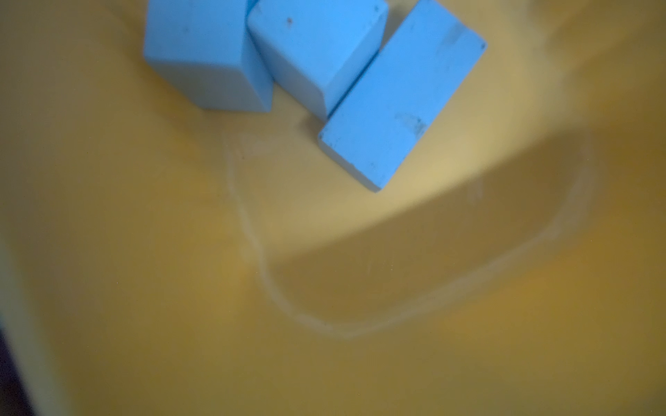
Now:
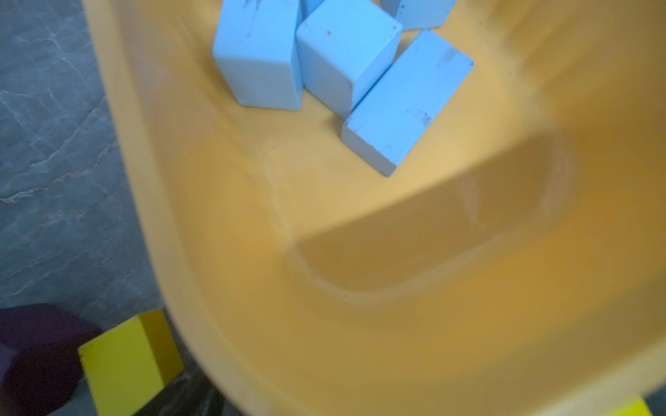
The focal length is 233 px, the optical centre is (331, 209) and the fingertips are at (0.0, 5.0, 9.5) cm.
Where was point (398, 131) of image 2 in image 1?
[384, 145]
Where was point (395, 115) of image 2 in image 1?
[381, 124]
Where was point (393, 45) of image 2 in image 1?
[378, 29]
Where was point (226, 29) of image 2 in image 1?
[157, 24]
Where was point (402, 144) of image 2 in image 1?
[388, 161]
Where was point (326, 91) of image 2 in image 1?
[298, 90]
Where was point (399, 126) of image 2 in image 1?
[386, 137]
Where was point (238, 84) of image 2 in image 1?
[186, 88]
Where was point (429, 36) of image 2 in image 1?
[429, 7]
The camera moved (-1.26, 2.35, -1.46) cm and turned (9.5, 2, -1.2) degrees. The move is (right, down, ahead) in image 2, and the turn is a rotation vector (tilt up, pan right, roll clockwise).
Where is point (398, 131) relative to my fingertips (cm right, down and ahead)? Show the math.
Same point in image 1: (384, 145)
Lens distortion: small
With the camera's turn undone = (384, 145) rotated by (-9.5, -2, 1.2) degrees = (375, 186)
Parallax in y = 186 - 131 = 55 px
Pixels from centre = 186 - 209 = -23 px
Depth = (focal length * move down - pixels from centre * move ahead) / parallax = (233 * 2.35 - (-23) * (-1.46)) / 55 = (547.55 - 33.58) / 55 = 513.97 / 55 = 9.3 cm
Right of the camera: about 2.7 cm
Down from the camera: about -2.9 cm
Offset = (right, down, depth) - fingertips = (2.7, -2.9, 9.3) - (0.0, 5.0, 9.5) = (2.7, -7.9, -0.2) cm
Is that point where the fingertips would close? no
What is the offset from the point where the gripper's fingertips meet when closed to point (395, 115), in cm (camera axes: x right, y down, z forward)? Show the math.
Same point in image 1: (381, 124)
Lens distortion: small
With the camera's turn undone = (381, 124) rotated by (-9.5, -2, 1.2) degrees = (372, 167)
Parallax in y = 167 - 115 = 52 px
Pixels from centre = 167 - 209 = -42 px
Depth = (focal length * move down - pixels from centre * move ahead) / parallax = (233 * 2.35 - (-42) * (-1.46)) / 52 = (547.55 - 61.32) / 52 = 486.23 / 52 = 9.4 cm
Right of the camera: about 2.6 cm
Down from the camera: about -3.5 cm
Offset = (right, down, depth) - fingertips = (2.6, -3.5, 9.4) - (0.0, 5.0, 9.5) = (2.6, -8.5, -0.1) cm
Is that point where the fingertips would close? no
